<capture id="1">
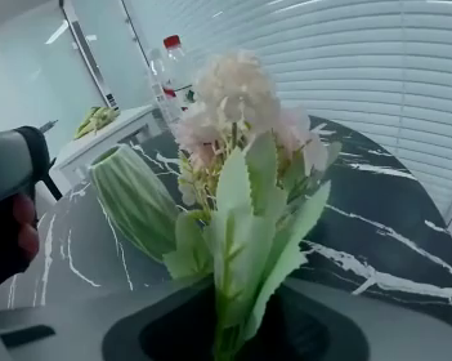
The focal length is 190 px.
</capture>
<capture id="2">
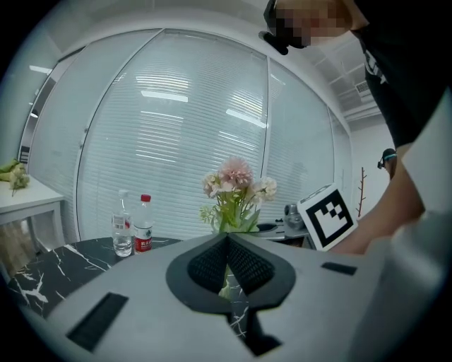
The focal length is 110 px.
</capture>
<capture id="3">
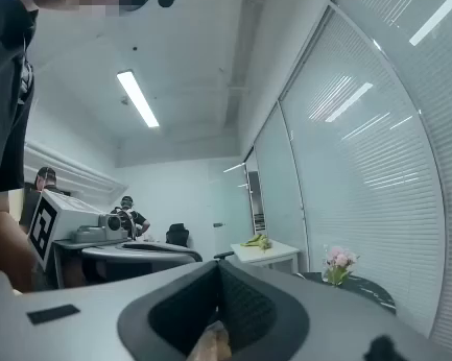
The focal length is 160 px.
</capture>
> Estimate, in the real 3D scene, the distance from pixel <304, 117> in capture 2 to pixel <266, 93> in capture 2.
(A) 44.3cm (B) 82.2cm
A
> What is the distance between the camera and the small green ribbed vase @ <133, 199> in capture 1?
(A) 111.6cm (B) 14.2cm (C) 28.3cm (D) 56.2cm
B
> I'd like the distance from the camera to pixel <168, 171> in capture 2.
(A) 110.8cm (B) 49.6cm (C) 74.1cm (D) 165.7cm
B
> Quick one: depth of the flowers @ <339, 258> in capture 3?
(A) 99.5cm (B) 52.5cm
B
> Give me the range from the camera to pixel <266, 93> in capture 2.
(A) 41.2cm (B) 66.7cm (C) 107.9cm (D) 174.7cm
B
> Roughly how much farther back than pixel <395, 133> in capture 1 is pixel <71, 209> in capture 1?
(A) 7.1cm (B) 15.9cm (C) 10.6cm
C
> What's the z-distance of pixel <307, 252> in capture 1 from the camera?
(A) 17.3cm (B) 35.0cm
A
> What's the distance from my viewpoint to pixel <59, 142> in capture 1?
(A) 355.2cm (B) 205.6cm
B
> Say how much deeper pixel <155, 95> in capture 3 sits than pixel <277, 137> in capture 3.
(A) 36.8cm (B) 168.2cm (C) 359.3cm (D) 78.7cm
D
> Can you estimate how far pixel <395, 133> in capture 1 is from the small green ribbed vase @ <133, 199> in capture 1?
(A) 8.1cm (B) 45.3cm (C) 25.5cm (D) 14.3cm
B
